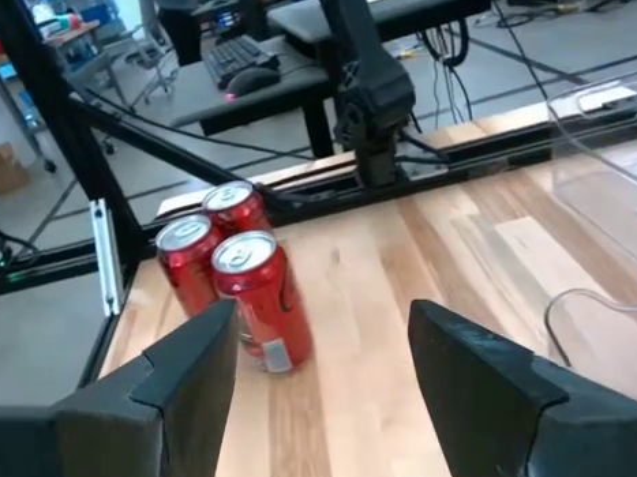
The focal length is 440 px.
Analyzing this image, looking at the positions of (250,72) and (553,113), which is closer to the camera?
(553,113)

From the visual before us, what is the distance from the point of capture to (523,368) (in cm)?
7.2

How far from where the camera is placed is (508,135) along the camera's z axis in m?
0.637

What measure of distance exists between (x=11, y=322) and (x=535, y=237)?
7.772 feet

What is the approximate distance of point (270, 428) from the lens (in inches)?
14.13

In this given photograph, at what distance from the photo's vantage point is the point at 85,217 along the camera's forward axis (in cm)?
286.7

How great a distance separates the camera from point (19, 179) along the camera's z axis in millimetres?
3540

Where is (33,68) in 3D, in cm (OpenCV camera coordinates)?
(-31.6, -18.9, 46.5)

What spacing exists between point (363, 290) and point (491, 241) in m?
0.151

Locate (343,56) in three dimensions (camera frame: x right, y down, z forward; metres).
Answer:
(0.028, -0.219, 0.540)

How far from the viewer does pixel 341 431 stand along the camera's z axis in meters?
0.346

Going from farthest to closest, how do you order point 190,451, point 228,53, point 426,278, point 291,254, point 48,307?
1. point 48,307
2. point 228,53
3. point 291,254
4. point 426,278
5. point 190,451

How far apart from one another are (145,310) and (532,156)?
0.535m

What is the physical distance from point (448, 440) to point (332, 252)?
0.453 meters

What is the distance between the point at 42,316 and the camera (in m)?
2.029

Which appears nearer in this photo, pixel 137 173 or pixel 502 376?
pixel 502 376

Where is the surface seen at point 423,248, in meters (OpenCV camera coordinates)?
(0.117, 0.012, 0.513)

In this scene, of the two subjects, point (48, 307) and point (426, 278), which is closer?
point (426, 278)

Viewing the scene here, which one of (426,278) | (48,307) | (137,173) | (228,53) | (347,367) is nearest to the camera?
(347,367)

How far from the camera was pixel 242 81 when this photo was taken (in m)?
0.967

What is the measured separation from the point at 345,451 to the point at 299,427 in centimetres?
4.3

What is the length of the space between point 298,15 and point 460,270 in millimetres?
1025

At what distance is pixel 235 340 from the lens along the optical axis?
10.3 cm
